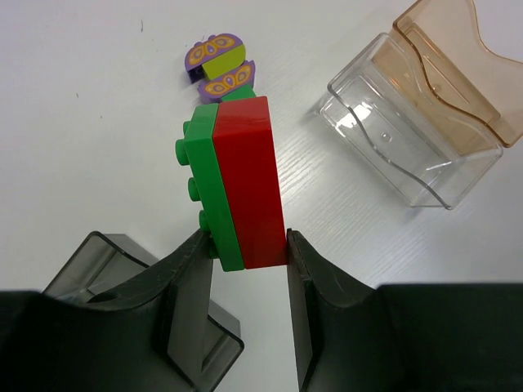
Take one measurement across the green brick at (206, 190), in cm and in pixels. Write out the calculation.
Physical span ≈ 5.4 cm
Opposite edges: (194, 112), (216, 247)
Apparent span = √((216 − 194)² + (247 − 112)²) = 137 px
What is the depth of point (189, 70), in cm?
31.5
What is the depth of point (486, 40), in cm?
37.1
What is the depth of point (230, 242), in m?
0.13
